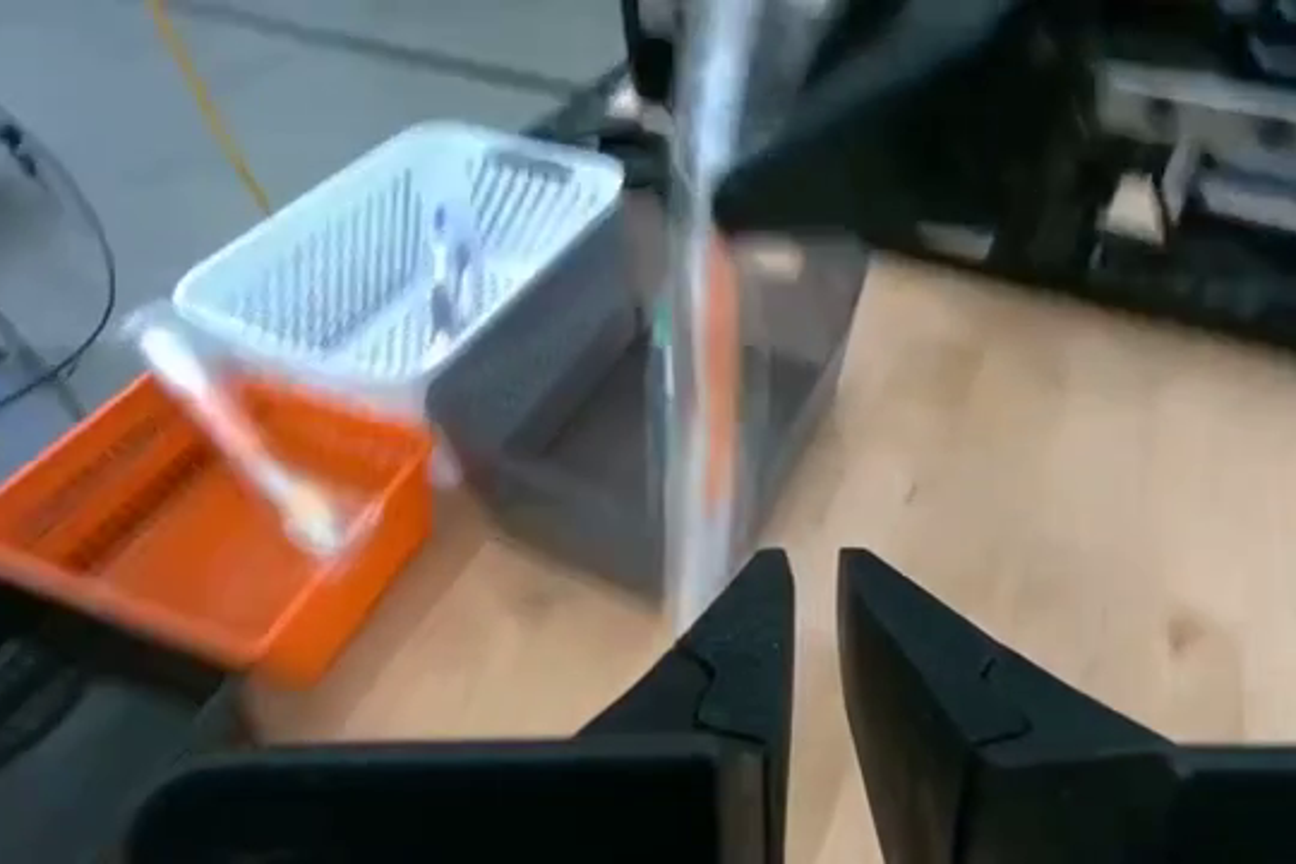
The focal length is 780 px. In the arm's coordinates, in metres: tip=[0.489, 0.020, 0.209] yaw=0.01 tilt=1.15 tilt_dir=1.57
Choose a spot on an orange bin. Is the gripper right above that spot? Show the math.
Orange bin: pixel (123, 529)
Where the gripper would land: below the picture
Error right in the picture ≈ -0.284 m
Error up in the picture ≈ 0.158 m
Picture right, in the arm's axes = (cos(yaw), sin(yaw)) = (cos(0.01), sin(0.01)) = (1.000, 0.010)
Picture up, in the arm's axes = (-sin(yaw), cos(yaw)) = (-0.010, 1.000)
Move = error right × picture right + error up × picture up = -0.284 × (1.000, 0.010) + 0.158 × (-0.010, 1.000) = (-0.286, 0.155) m
New position = tip + move = (0.489, 0.020) + (-0.286, 0.155) = (0.203, 0.175) m
Distance to move = √((-0.286)² + 0.155²) = 0.325 m
Lined up (within 0.02 m)? 0.325 ≥ 0.02, so no
